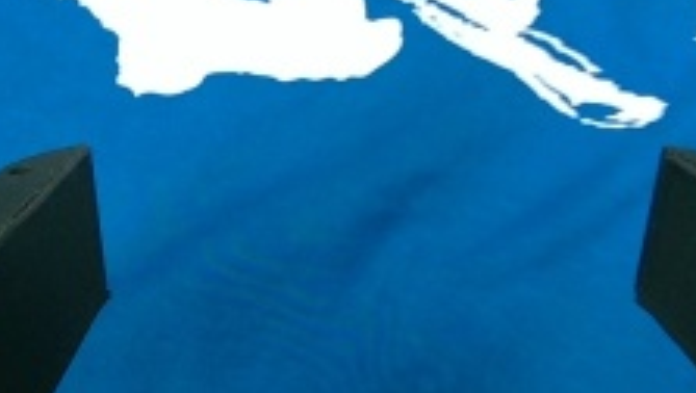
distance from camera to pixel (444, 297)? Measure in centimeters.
15.0 cm from the camera.
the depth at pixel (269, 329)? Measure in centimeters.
The camera is 14.5 cm from pixel (269, 329).
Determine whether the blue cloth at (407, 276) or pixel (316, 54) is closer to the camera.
The blue cloth at (407, 276), it seems.
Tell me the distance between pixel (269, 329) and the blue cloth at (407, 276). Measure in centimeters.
Somewhere around 3.2 cm.
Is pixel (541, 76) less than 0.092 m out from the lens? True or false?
false
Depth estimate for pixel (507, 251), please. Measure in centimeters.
Approximately 15.5 cm.
